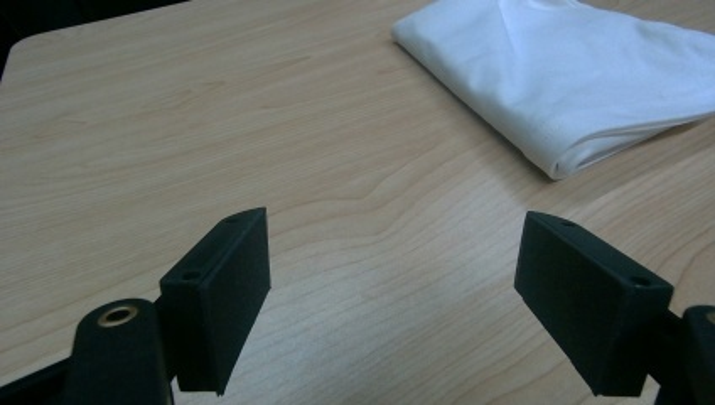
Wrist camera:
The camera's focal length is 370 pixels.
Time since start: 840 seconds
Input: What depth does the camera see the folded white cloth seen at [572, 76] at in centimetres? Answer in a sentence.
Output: The depth of the folded white cloth seen at [572, 76] is 21.9 cm.
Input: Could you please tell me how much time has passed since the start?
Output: 840 seconds have passed since the start.
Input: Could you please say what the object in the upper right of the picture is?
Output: A folded white cloth.
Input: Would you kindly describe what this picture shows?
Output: The picture shows a folded white cloth on a light wood-grain table, with the two dark jaws of an open gripper in the foreground.
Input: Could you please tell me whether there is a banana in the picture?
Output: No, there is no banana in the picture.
